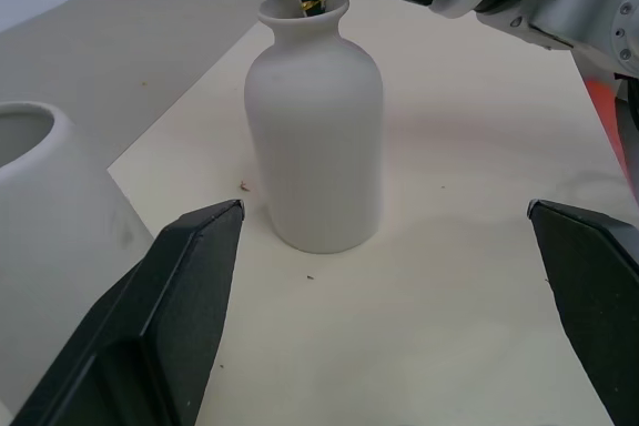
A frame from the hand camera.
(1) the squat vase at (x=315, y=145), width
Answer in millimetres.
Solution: 73 millimetres
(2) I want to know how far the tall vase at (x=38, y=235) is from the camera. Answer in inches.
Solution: 4.9 inches
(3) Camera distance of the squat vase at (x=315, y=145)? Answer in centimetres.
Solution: 22.4 centimetres
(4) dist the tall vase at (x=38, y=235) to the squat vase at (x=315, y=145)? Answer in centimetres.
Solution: 12.8 centimetres
